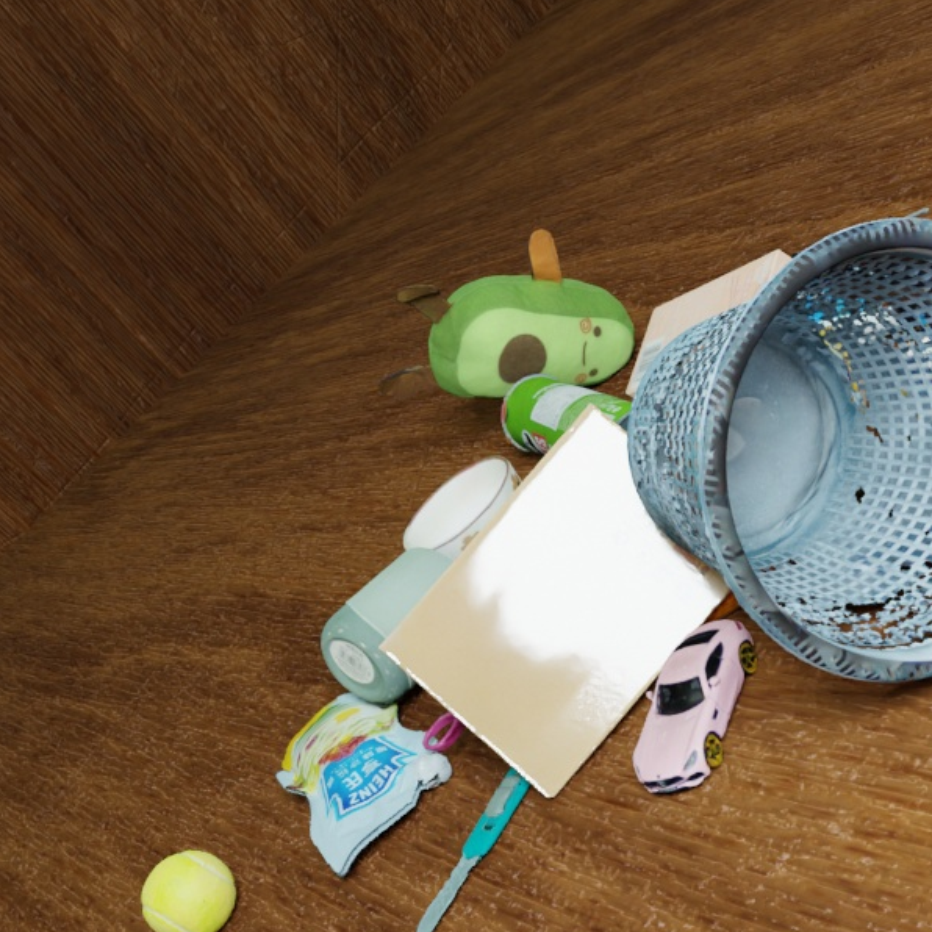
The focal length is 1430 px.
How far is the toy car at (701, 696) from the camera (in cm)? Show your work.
Opposite edges: (725, 619), (662, 793)
Physical span ≈ 10.9 cm
Apparent span = √((725 - 662)² + (793 - 619)²) = 185 px
Depth = focal length × physical span / apparent span = 1430 × 10.9 / 185 = 84.3 cm
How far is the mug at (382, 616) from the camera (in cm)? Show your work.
Opposite edges: (415, 548), (367, 701)
Physical span ≈ 12.3 cm
Apparent span = √((415 - 367)² + (701 - 548)²) = 160 px
Depth = focal length × physical span / apparent span = 1430 × 12.3 / 160 = 109.9 cm
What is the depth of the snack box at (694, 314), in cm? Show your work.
Opposite edges: (626, 390), (790, 256)
Physical span ≈ 16.2 cm
Apparent span = √((790 - 626)² + (390 - 256)²) = 212 px
Depth = focal length × physical span / apparent span = 1430 × 16.2 / 212 = 109.3 cm
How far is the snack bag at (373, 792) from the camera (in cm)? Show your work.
Opposite edges: (310, 837), (424, 731)
Physical span ≈ 11.4 cm
Apparent span = √((424 - 310)² + (837 - 731)²) = 156 px
Depth = focal length × physical span / apparent span = 1430 × 11.4 / 156 = 104.5 cm
